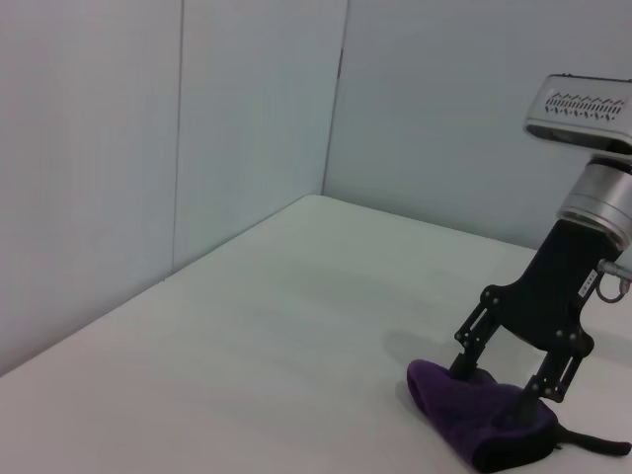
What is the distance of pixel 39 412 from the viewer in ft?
1.417

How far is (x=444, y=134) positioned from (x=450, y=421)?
543mm

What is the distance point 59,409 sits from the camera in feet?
1.436

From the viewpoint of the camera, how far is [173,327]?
1.825ft

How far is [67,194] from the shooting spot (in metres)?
0.478

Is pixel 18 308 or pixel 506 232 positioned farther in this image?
pixel 506 232

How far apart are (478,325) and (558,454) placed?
0.371ft

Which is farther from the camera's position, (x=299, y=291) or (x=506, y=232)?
(x=506, y=232)

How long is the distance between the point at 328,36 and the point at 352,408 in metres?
0.563

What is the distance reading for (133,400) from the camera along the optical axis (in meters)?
0.457

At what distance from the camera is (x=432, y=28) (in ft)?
2.831

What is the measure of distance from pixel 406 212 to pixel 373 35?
0.277 meters

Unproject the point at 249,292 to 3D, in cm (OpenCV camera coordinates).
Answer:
(-6.4, 5.6, 63.8)

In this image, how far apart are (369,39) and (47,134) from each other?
585mm

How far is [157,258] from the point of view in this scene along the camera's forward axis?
2.033 ft

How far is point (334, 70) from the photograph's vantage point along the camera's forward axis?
91.5 cm

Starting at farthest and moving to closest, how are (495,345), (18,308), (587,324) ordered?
(587,324)
(495,345)
(18,308)

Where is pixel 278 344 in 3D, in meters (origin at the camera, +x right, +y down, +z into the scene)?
(-0.028, 0.096, 0.555)

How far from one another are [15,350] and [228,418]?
0.590 ft

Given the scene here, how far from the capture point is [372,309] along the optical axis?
2.102ft

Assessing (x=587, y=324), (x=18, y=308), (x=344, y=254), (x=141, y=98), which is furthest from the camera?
(x=344, y=254)

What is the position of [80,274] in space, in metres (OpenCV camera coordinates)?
(-0.197, 0.029, 0.521)
